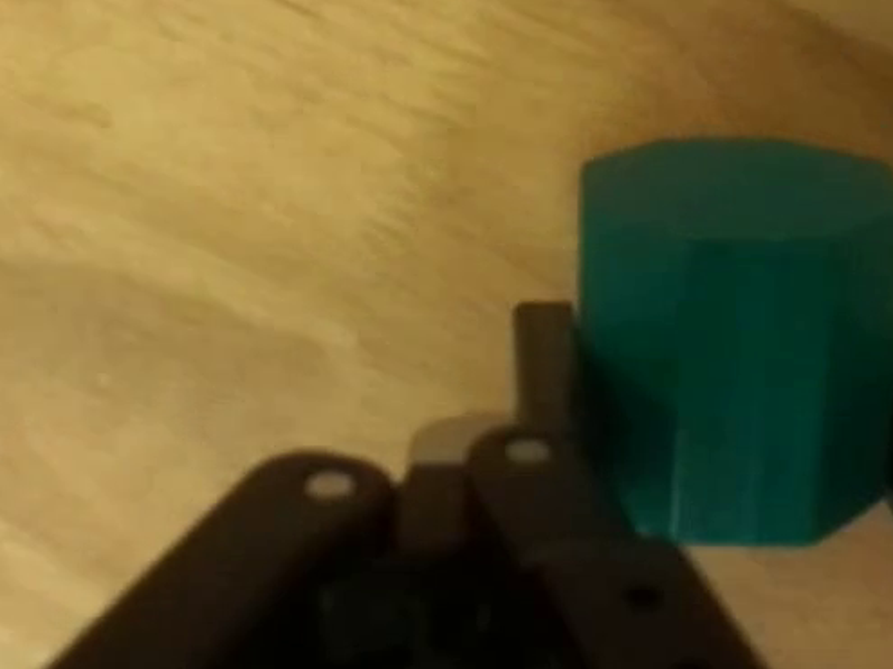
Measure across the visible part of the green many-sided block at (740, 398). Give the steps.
Actual span ≈ 5.1 cm
Edges: (735, 545), (750, 140)
Span in the image = √((750 - 735)² + (545 - 140)²) = 405 px
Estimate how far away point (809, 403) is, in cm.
14.5
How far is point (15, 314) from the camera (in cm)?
20.8
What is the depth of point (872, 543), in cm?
20.6
